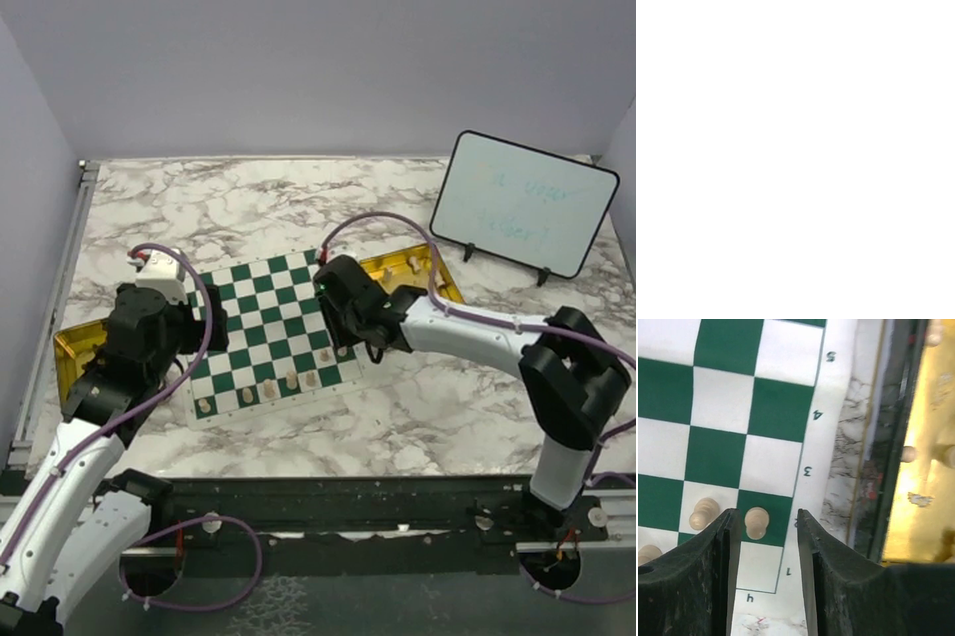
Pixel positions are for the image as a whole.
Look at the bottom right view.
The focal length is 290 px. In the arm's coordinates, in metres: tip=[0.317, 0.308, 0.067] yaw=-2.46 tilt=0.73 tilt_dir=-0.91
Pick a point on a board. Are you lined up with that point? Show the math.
Board: at (661, 398)
Spot straight below the gripper: (770, 497)
Offset right in the picture: about -0.068 m
Offset up in the picture: about 0.065 m
Picture right, in the arm's axes = (cos(yaw), sin(yaw)) = (cos(-2.46), sin(-2.46)) = (-0.777, -0.630)
Picture up, in the arm's axes = (-sin(yaw), cos(yaw)) = (0.630, -0.777)
Move = offset right * picture right + offset up * picture up = -0.068 * (-0.777, -0.630) + 0.065 * (0.630, -0.777) = (0.094, -0.008) m
Goal = tip + move = (0.317, 0.308) + (0.094, -0.008) = (0.411, 0.300) m
Length of the move = sqrt(0.094^2 + (-0.008)^2) = 0.094 m
Lined up (within 0.02 m)? 0.094 >= 0.02, so no
